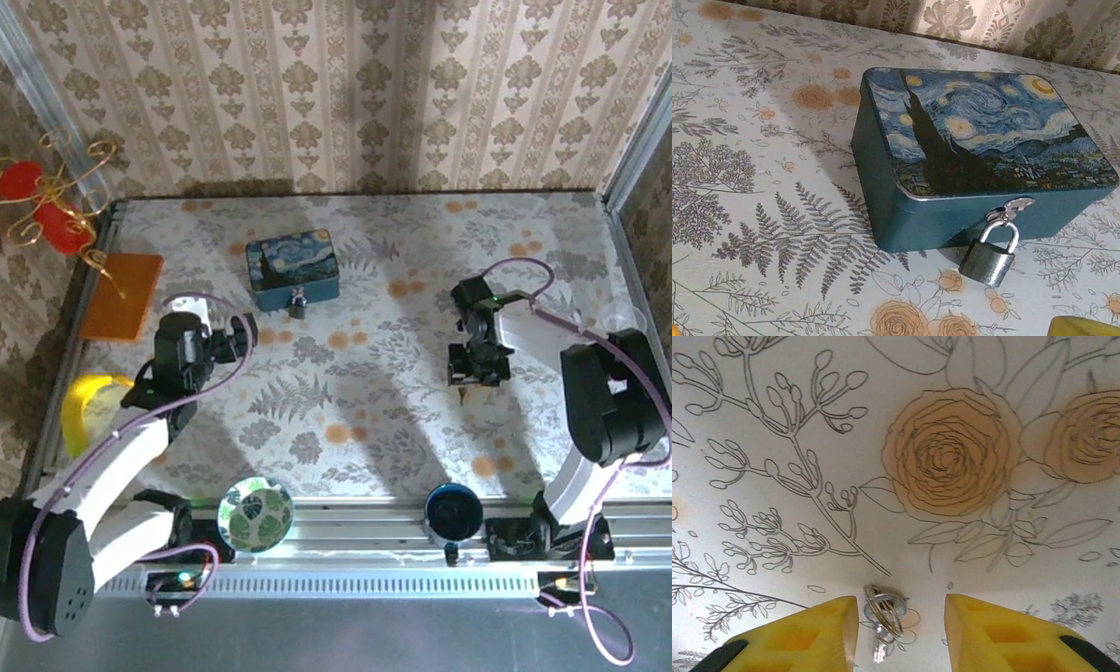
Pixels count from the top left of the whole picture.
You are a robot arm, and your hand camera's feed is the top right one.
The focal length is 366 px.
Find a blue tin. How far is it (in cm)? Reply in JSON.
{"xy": [928, 205], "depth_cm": 22.5}
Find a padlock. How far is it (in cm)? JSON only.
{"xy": [990, 257], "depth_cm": 26.3}
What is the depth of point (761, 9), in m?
0.45
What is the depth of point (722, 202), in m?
0.28
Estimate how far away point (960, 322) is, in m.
0.26
